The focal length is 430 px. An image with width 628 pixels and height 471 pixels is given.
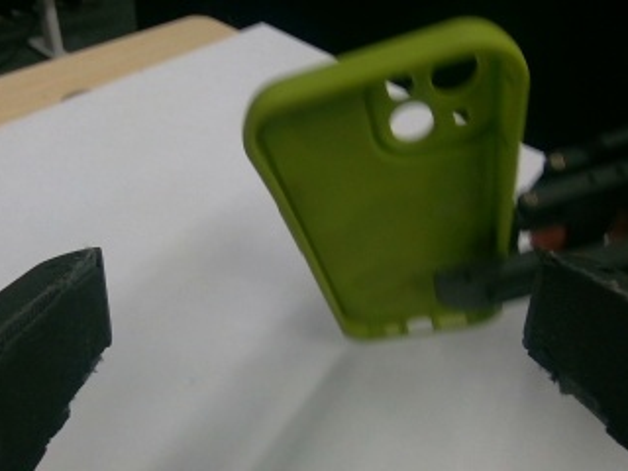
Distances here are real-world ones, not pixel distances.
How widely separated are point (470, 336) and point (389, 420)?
0.272 ft

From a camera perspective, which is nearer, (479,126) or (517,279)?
(479,126)

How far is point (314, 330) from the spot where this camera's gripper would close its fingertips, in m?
0.142

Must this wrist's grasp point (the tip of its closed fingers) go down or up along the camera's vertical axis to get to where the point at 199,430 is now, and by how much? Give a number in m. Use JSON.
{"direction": "down", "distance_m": 0.084}

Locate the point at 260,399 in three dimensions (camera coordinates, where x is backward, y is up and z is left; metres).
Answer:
(-0.213, -0.083, 0.027)

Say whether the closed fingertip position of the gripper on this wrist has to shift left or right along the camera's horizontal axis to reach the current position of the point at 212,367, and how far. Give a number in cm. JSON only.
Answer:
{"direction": "left", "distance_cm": 5.3}

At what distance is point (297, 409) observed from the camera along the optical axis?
0.214 m

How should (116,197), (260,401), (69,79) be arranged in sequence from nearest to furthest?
(260,401)
(116,197)
(69,79)

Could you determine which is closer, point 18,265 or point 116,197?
point 18,265

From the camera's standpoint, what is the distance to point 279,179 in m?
0.143

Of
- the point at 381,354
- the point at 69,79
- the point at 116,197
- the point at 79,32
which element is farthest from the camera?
the point at 79,32

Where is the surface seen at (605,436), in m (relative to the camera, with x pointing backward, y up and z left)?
(-0.250, -0.112, -0.161)

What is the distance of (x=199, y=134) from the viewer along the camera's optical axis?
344mm

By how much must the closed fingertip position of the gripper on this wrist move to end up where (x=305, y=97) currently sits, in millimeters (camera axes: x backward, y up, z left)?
(-9, 47, 3)

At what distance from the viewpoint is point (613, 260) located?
162 millimetres

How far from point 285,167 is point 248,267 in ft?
0.444

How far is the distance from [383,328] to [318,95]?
5.11 inches

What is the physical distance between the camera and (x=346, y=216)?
0.527ft

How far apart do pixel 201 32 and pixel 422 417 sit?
0.488 metres

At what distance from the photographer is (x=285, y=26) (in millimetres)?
1125

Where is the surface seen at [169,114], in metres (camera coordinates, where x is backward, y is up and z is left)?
(-0.354, 0.103, 0.123)

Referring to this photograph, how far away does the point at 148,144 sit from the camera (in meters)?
0.322

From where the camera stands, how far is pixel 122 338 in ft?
0.706

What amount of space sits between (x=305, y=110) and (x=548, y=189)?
0.378 feet

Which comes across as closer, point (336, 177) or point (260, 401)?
point (336, 177)

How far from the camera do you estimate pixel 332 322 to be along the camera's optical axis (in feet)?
0.833

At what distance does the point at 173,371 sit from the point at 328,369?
82 mm
